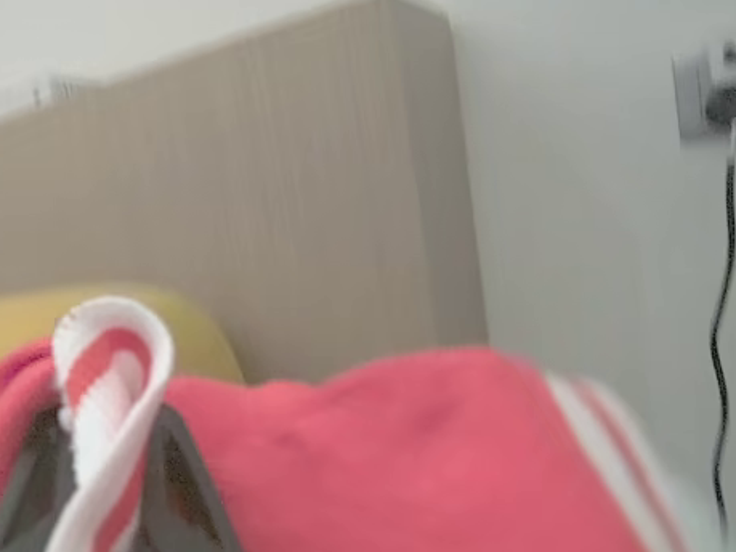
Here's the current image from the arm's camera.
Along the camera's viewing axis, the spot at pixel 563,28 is 35 inches out.
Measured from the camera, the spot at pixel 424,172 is 31 inches away.
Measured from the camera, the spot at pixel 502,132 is 37 inches away.
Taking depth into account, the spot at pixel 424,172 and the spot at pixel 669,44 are 11 inches apart.
